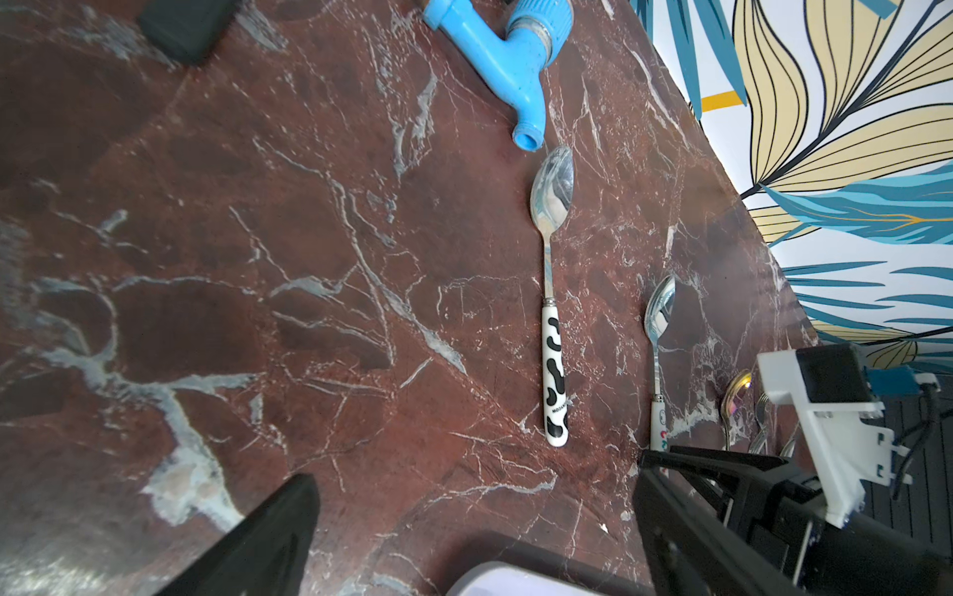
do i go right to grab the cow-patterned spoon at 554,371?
yes

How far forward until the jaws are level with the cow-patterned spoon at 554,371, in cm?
10.7 centimeters

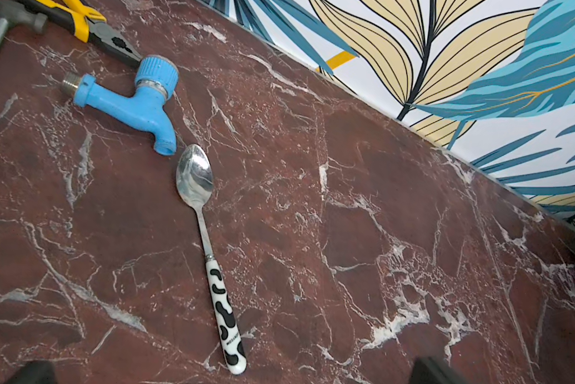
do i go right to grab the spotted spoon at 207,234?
no

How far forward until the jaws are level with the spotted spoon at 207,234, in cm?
20.6 centimeters

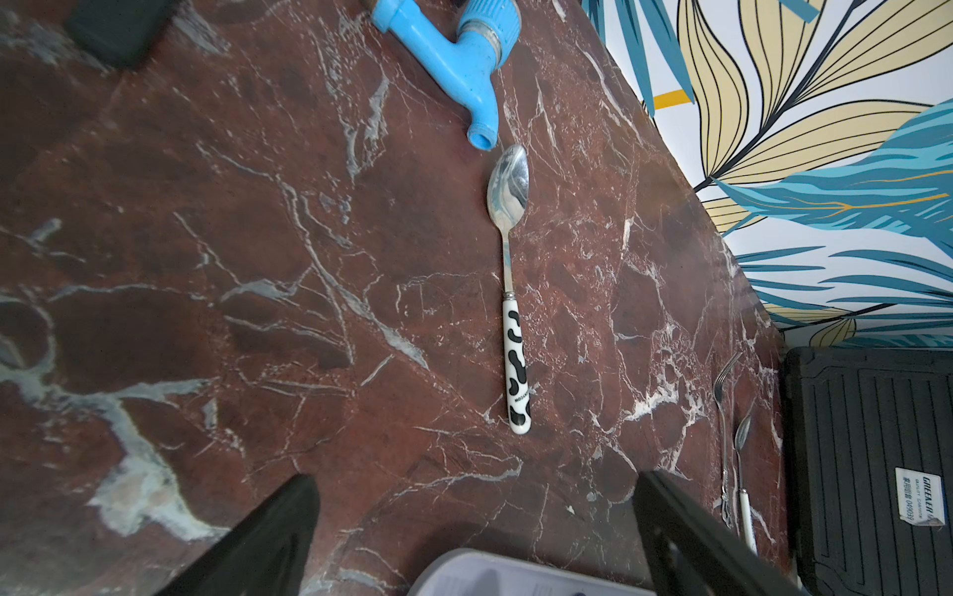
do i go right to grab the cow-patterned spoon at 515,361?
yes

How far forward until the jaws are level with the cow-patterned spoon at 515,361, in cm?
11.6 centimeters

